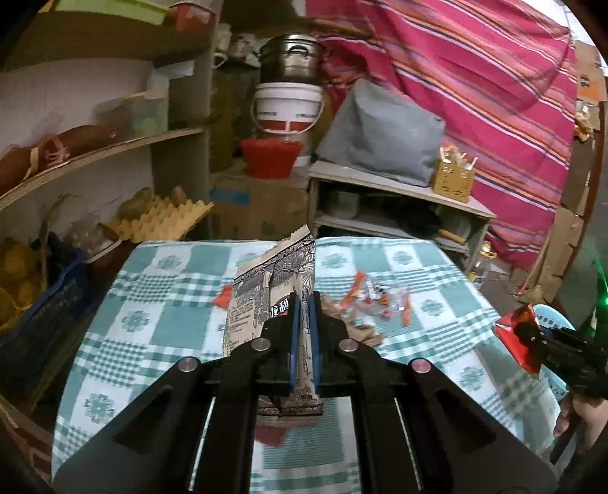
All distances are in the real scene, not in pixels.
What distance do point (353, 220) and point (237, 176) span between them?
1.636 ft

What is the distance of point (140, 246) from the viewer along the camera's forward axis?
41.9 centimetres

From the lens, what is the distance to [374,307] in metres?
0.33

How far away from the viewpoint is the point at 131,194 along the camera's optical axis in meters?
0.66

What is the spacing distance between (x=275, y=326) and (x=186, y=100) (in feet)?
2.62

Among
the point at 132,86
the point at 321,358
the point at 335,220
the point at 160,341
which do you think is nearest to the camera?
the point at 321,358

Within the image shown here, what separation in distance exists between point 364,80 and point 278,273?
3.126ft

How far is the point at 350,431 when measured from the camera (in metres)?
0.18

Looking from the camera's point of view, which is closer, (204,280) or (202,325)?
(202,325)

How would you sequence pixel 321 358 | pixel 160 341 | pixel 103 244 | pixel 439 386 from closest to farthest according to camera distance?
1. pixel 439 386
2. pixel 321 358
3. pixel 160 341
4. pixel 103 244

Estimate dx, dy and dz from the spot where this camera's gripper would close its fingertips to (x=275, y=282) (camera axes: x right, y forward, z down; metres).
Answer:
(-0.017, 0.009, -0.011)

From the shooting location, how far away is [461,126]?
87.0 cm

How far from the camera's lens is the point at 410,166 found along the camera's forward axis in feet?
2.63

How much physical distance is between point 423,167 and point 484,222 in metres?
0.35

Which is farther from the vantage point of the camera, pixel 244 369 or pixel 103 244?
pixel 103 244

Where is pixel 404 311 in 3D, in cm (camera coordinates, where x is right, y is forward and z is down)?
(15.5, 33.0, 10.7)

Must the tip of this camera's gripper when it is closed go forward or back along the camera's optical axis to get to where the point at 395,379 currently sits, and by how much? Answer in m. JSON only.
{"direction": "back", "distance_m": 0.067}

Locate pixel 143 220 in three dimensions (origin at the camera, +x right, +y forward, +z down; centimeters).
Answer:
(-50.5, 60.9, -6.7)

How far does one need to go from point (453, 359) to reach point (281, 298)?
30.0 cm

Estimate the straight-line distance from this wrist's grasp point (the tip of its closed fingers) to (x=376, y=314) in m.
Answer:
0.25

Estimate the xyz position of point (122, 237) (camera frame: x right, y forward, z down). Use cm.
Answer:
(-53.3, 53.7, -1.2)

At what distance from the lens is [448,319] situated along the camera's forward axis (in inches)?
13.00

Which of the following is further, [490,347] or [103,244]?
[103,244]

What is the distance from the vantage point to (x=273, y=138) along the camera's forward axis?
90.3cm

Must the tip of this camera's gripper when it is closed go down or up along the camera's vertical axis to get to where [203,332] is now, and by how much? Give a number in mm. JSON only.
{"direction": "down", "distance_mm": 88}

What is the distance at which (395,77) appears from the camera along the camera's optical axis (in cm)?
87.5

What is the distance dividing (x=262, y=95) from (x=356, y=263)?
0.81 metres
